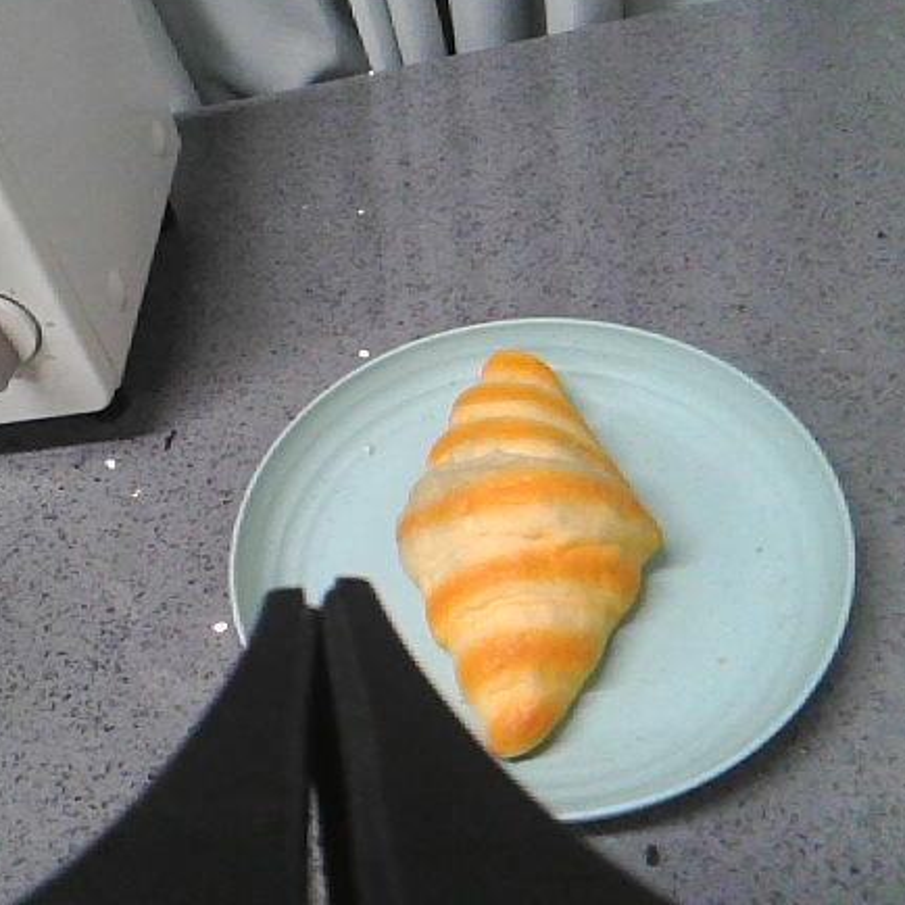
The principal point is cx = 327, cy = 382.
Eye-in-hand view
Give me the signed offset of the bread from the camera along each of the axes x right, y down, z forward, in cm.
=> (6.2, 4.8, 31.2)
